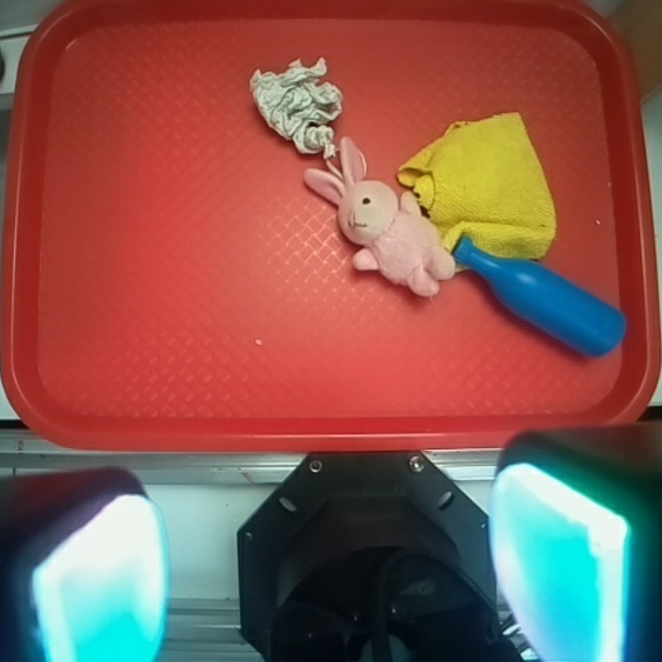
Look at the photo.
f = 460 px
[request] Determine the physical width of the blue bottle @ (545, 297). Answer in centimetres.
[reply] It measures about 3.3 centimetres.
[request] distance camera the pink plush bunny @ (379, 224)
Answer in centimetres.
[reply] Approximately 25.4 centimetres.
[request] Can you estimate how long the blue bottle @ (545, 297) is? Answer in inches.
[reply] close to 4.5 inches
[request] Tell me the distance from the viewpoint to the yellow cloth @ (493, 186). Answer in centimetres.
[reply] Around 26.9 centimetres.
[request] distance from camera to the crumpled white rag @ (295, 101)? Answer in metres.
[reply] 0.264 metres.
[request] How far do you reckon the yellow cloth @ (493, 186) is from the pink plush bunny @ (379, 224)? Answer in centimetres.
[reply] Roughly 7.6 centimetres in a straight line.
